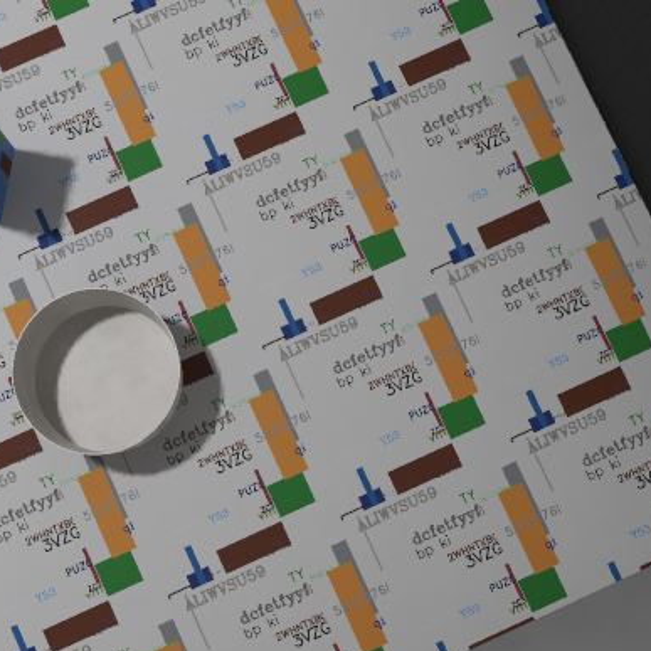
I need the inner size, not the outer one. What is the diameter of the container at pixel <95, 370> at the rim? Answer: 5.1 in
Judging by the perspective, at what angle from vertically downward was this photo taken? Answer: 10 deg
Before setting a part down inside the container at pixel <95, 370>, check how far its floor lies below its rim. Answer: 2.3 in
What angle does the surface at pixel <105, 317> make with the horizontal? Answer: 0 deg
